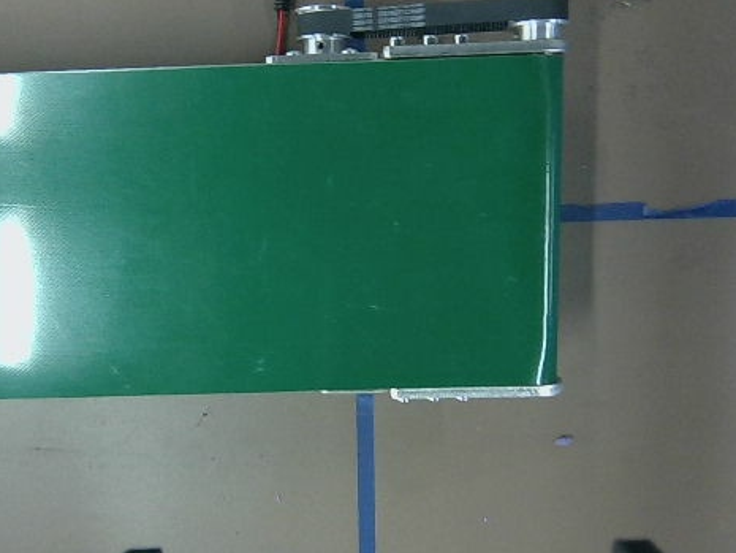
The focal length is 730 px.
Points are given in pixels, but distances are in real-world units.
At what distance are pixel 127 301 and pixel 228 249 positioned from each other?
5.3 centimetres

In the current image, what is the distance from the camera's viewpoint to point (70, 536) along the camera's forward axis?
0.425 m

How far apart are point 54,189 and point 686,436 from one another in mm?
360

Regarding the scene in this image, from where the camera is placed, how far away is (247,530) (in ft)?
1.399

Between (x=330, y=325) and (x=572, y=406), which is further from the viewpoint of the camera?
(x=572, y=406)

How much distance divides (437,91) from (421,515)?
245mm

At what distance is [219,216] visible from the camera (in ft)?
1.070

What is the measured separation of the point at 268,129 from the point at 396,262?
8.2 centimetres

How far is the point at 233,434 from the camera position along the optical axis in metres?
0.416

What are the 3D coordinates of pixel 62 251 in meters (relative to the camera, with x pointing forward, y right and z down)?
(0.327, -0.139, -0.012)

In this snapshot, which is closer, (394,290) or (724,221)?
(394,290)

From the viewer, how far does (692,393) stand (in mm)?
417

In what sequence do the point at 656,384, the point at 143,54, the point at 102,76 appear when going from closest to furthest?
1. the point at 102,76
2. the point at 143,54
3. the point at 656,384

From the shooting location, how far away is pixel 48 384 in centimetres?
33.5

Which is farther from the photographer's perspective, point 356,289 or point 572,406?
point 572,406

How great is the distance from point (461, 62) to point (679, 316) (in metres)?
0.197

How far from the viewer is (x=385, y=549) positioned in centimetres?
43.1

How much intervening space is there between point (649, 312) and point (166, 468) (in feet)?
0.938

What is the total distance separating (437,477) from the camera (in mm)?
423

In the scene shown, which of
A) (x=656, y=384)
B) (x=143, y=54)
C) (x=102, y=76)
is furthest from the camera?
(x=656, y=384)

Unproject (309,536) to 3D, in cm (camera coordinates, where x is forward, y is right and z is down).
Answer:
(42.8, -3.5, 15.3)

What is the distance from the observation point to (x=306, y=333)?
13.15 inches

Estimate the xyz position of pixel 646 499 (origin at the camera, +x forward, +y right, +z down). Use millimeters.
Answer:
(428, 160, 129)
